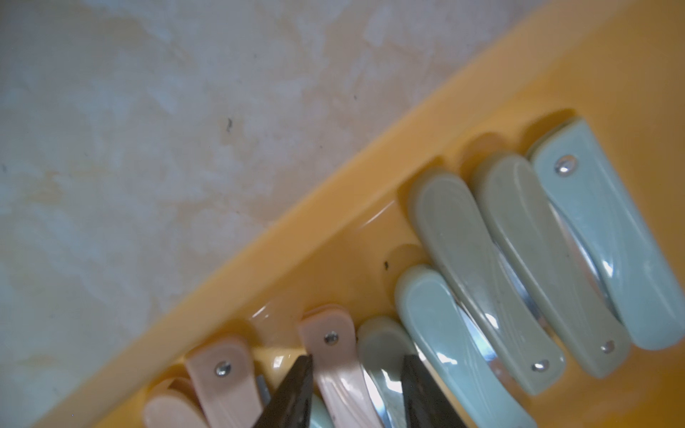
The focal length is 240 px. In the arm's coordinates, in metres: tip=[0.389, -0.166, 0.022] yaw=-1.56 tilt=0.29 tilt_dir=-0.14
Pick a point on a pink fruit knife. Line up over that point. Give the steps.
Pink fruit knife: pixel (333, 370)
Spot straight below the gripper: (348, 358)
Error right in the image ~ -0.006 m
Error up in the image ~ -0.002 m
Image right, in the arm's axes = (cos(yaw), sin(yaw)) = (cos(-1.56), sin(-1.56)) = (0.011, -1.000)
Image up, in the arm's axes = (-sin(yaw), cos(yaw)) = (1.000, 0.011)
Move = error right * image right + error up * image up = -0.006 * (0.011, -1.000) + (-0.002) * (1.000, 0.011) = (-0.002, 0.006) m
New position = tip + move = (0.389, -0.166) + (-0.002, 0.006) = (0.387, -0.160) m
Distance to move = sqrt((-0.002)**2 + 0.006**2) = 0.006 m
Lined up already (within 0.02 m)? 0.006 < 0.02, so yes
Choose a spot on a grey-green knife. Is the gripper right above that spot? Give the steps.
Grey-green knife: pixel (382, 344)
Spot straight below the gripper: (348, 358)
Error right in the image ~ 0.012 m
Error up in the image ~ 0.008 m
Image right, in the arm's axes = (cos(yaw), sin(yaw)) = (cos(-1.56), sin(-1.56)) = (0.011, -1.000)
Image up, in the arm's axes = (-sin(yaw), cos(yaw)) = (1.000, 0.011)
Move = error right * image right + error up * image up = 0.012 * (0.011, -1.000) + 0.008 * (1.000, 0.011) = (0.008, -0.012) m
New position = tip + move = (0.389, -0.166) + (0.008, -0.012) = (0.397, -0.178) m
Distance to move = sqrt(0.008**2 + (-0.012)**2) = 0.014 m
Lined up (within 0.02 m)? 0.014 < 0.02, so yes
